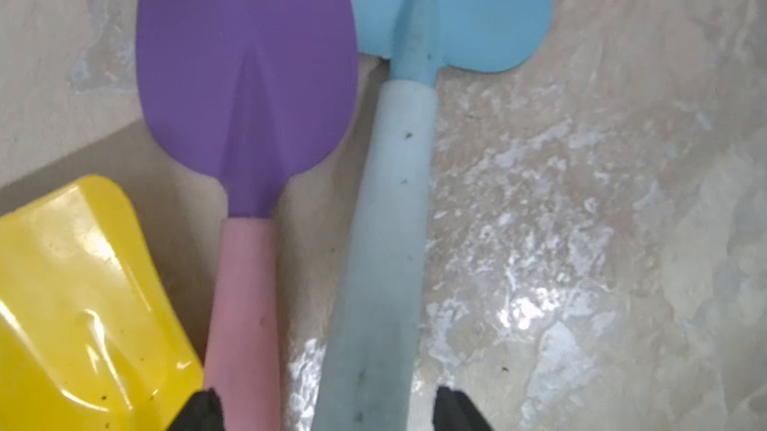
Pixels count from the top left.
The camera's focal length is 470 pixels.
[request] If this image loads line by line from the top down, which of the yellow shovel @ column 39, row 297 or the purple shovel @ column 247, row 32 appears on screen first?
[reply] the purple shovel
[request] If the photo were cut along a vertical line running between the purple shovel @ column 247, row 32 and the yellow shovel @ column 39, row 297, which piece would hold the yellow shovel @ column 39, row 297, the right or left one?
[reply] left
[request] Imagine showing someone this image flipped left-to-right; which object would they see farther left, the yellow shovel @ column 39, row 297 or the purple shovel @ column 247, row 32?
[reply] the purple shovel
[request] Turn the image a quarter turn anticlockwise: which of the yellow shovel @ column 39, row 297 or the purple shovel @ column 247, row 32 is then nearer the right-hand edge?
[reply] the yellow shovel
